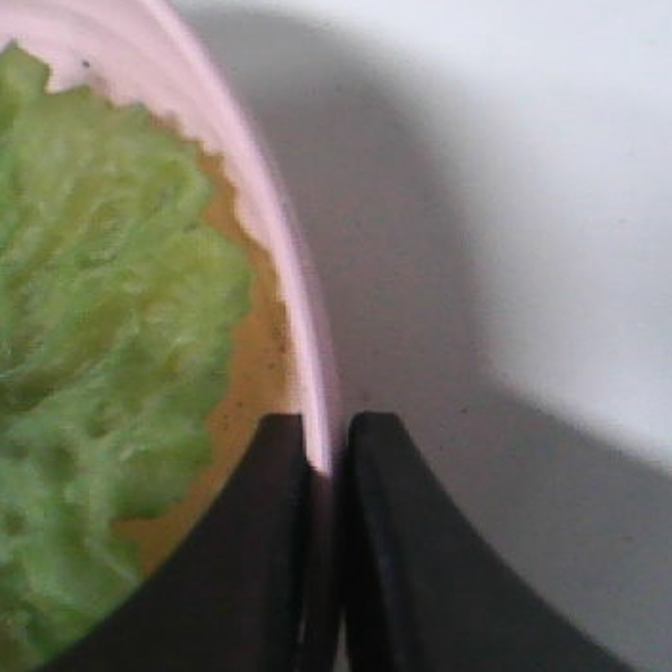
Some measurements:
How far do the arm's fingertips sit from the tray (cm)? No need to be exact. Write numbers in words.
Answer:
nine centimetres
